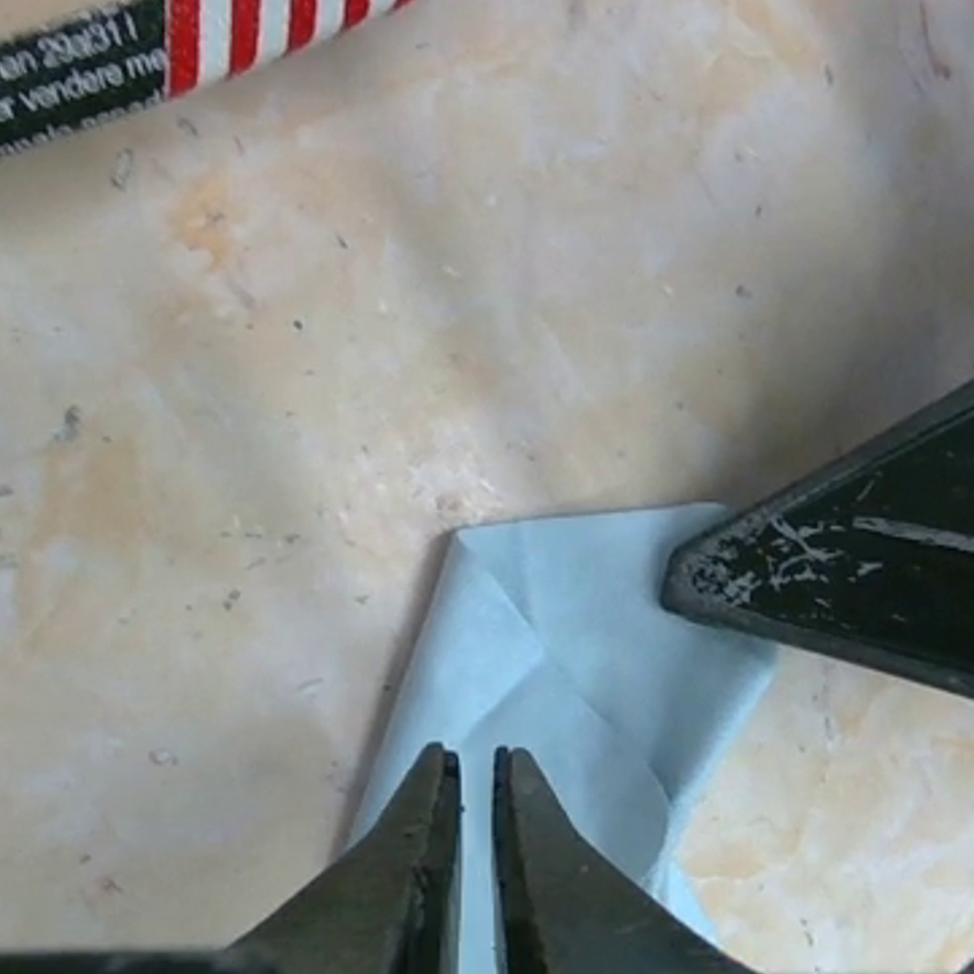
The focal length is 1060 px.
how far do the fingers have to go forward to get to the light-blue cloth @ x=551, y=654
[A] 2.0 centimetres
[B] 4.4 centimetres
B

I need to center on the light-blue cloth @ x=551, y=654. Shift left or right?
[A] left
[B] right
B

